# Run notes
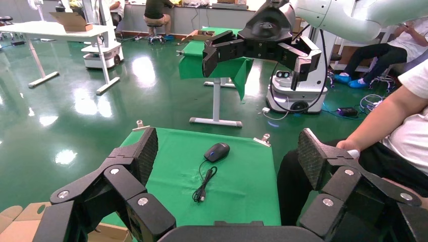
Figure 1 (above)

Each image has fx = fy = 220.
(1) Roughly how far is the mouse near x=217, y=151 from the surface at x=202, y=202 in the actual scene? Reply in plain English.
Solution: Looks like 0.205 m.
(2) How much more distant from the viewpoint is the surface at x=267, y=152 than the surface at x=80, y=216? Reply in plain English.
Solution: By about 0.765 m.
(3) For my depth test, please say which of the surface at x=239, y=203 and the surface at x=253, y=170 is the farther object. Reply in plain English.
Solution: The surface at x=253, y=170 is deeper.
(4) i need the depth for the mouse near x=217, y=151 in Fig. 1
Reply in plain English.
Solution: 0.800 m from the camera.
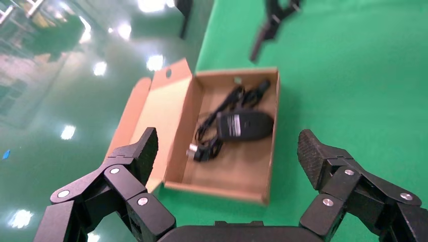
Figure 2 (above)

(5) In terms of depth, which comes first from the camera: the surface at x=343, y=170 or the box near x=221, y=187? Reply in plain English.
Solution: It's the surface at x=343, y=170.
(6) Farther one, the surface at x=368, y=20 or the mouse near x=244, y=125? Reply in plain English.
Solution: The surface at x=368, y=20.
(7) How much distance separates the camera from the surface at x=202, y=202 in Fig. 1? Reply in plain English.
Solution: 0.650 m from the camera.
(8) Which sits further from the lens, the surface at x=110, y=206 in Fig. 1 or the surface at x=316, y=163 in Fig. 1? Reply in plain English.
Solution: The surface at x=316, y=163 in Fig. 1 is more distant.
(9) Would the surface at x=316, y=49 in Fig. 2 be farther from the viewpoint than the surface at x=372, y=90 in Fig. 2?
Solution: yes
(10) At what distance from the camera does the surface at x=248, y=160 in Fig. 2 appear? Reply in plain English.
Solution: About 0.385 m.
